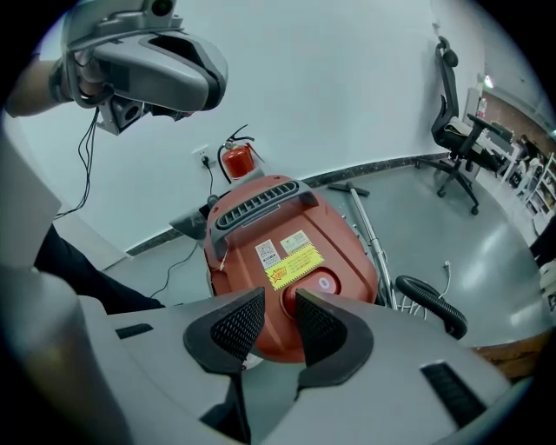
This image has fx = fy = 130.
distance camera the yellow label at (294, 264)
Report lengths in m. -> 0.129 metres
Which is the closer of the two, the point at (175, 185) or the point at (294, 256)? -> The point at (294, 256)
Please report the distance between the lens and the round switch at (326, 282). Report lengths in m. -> 0.124 metres
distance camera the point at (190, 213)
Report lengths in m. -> 0.267 metres
